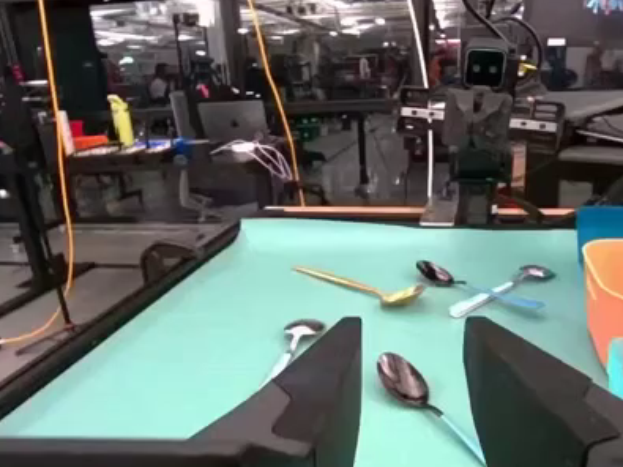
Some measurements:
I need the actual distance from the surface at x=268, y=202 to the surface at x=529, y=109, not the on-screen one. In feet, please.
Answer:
6.3 feet
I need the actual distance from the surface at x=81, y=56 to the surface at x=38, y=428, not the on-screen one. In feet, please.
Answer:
12.8 feet
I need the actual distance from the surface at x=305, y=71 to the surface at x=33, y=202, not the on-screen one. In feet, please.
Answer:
6.2 feet
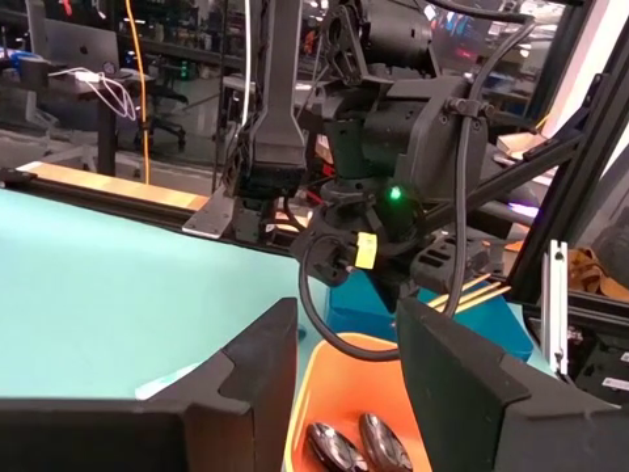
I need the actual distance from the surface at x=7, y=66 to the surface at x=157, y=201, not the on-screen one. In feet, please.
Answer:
5.3 feet
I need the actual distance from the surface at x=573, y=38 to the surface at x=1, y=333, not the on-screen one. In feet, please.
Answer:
11.6 feet
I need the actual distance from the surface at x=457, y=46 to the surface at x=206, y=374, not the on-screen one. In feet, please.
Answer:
3.9 feet
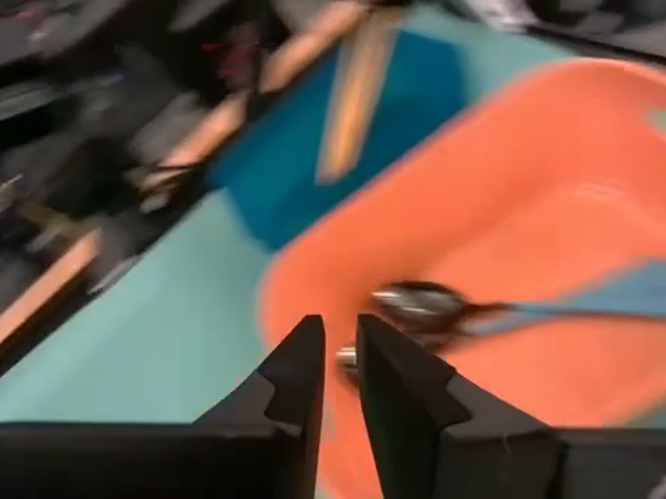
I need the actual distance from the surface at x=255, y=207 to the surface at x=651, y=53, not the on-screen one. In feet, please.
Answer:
1.0 feet
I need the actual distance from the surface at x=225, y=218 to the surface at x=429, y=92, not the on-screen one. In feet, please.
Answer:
0.7 feet
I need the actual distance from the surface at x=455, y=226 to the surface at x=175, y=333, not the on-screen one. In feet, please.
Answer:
0.8 feet
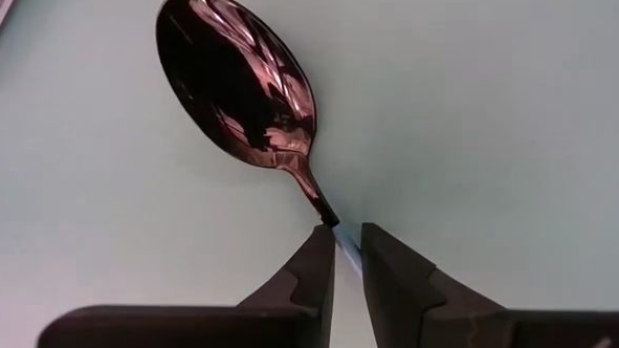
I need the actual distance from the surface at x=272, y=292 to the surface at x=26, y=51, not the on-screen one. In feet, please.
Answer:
0.4 feet
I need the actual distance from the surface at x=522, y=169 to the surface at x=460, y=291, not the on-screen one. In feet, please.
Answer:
0.2 feet
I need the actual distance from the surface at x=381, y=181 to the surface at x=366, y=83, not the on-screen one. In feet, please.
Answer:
0.1 feet
